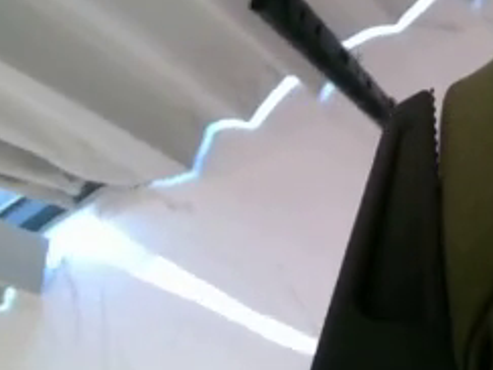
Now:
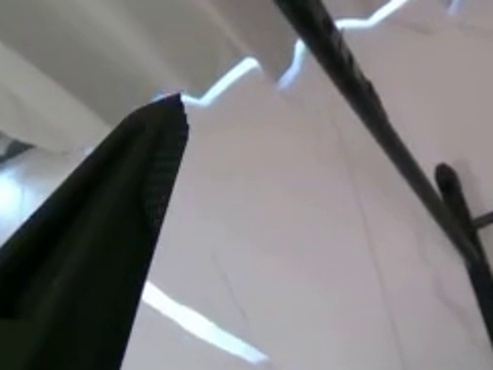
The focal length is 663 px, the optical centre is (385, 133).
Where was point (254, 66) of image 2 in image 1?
[295, 83]
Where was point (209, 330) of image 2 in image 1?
[283, 337]
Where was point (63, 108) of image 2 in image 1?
[127, 147]
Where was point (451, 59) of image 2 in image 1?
[480, 53]
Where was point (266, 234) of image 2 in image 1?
[324, 242]
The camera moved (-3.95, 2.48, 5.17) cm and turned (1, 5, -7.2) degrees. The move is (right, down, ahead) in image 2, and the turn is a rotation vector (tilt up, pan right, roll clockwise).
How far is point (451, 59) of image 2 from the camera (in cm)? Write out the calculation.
Same point in image 1: (480, 53)
Lens distortion: small
Without the rotation = (480, 53) rotated by (-1, -5, 7.2) degrees = (430, 74)
Parallax in x = 430 - 451 = -21 px
Pixels from centre = 430 - 385 = 45 px
Depth = (focal length * move right - pixels from centre * move ahead) / parallax = (663 * (-3.95) - 45 * 5.17) / (-21) = (-2618.85 - 232.65) / (-21) = -2851.5 / (-21) = 135.8 cm
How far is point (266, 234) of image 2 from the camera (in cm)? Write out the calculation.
Same point in image 1: (324, 242)
Lens distortion: small
Without the rotation = (324, 242) rotated by (-1, -5, 7.2) degrees = (251, 243)
Parallax in x = 251 - 266 = -15 px
Pixels from centre = 251 - 385 = -134 px
Depth = (focal length * move right - pixels from centre * move ahead) / parallax = (663 * (-3.95) - (-134) * 5.17) / (-15) = (-2618.85 - (-692.78)) / (-15) = -1926.07 / (-15) = 128.4 cm
